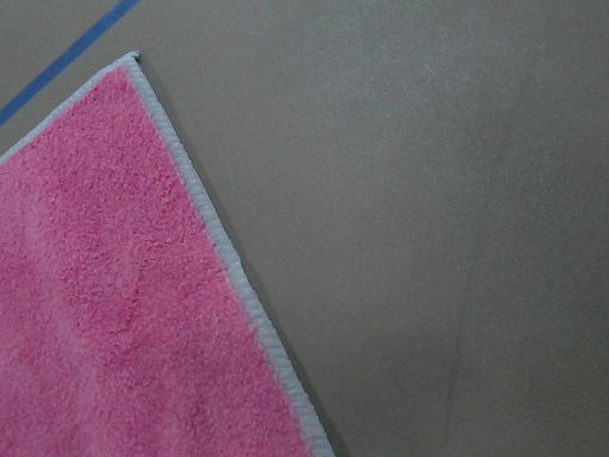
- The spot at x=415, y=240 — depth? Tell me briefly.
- Estimated at 18.5 centimetres.
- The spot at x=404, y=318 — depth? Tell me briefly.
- Estimated at 17.8 centimetres.
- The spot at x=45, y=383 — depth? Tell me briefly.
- Estimated at 21.5 centimetres.
